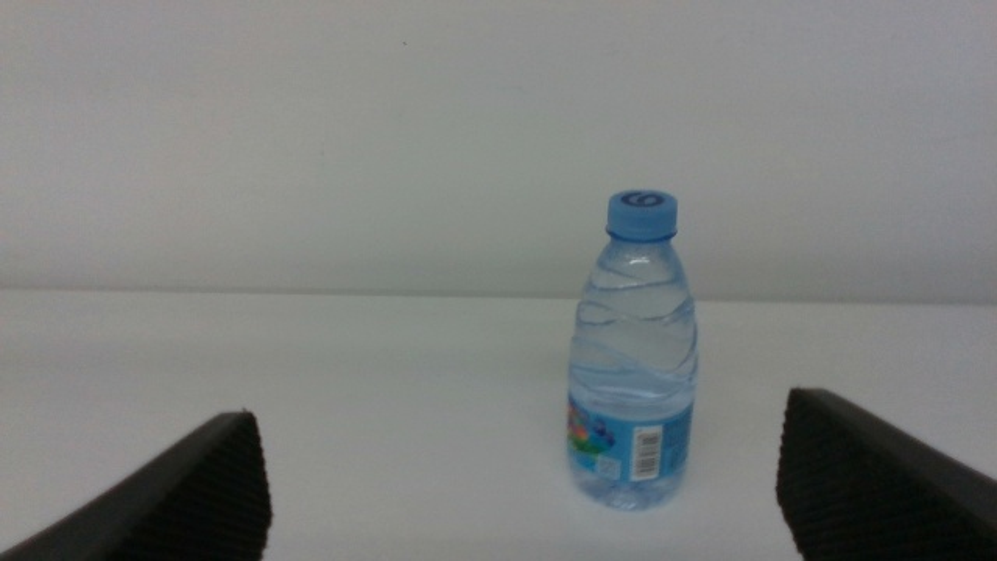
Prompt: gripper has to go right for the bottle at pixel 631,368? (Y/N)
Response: Y

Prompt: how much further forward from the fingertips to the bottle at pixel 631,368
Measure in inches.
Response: 8.0in more.

